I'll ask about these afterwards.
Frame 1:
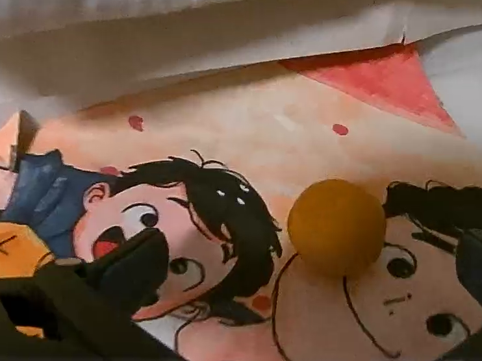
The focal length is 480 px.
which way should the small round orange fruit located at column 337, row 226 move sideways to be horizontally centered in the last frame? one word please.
left

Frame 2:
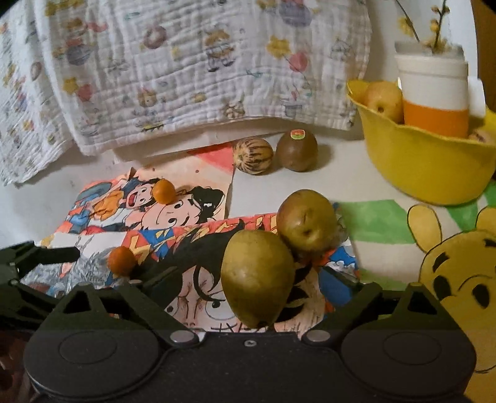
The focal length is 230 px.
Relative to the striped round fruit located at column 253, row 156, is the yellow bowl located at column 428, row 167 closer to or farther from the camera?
closer

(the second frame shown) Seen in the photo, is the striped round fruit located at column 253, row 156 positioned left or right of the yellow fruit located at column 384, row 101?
left

